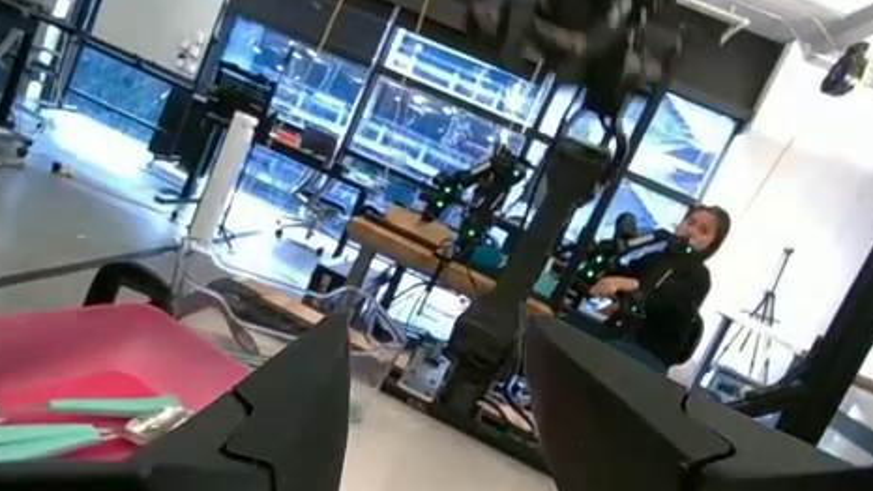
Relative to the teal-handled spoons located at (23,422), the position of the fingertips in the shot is higher.
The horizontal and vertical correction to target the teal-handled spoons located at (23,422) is 27 cm to the left and 22 cm down.
